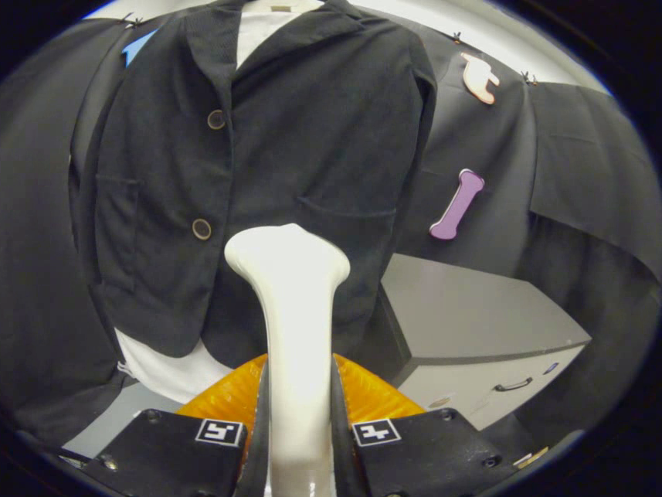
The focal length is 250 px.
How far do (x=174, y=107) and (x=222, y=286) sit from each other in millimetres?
230

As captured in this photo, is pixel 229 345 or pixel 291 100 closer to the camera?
pixel 291 100

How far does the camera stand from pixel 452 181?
2.393 feet

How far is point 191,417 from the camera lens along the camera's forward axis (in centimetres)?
5.3

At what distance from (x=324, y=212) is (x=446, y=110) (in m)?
0.738

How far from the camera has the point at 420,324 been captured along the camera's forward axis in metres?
0.260

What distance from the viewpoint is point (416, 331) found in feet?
0.807

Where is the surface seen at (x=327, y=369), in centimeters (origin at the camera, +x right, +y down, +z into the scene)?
(0.0, 6.9, 11.1)

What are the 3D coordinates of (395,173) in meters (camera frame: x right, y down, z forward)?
(0.067, -0.087, 0.237)

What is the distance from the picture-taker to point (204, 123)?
18.8 centimetres

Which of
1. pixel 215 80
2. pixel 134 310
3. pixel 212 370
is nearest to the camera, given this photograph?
pixel 215 80

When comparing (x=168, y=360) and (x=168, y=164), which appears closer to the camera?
(x=168, y=164)

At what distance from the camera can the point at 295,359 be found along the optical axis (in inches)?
4.30

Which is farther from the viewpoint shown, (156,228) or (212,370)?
(212,370)

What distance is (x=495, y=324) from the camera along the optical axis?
0.966ft

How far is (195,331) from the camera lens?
0.233 meters

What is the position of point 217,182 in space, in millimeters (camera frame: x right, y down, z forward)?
(-103, -71, 204)

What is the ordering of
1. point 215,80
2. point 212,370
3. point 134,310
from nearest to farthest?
point 215,80 < point 134,310 < point 212,370

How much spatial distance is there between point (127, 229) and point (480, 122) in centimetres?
100.0

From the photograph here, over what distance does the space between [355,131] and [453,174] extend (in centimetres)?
64.8

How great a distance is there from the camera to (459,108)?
2.024ft

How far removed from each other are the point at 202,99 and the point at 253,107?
0.182 ft

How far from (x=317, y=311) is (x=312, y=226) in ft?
0.386
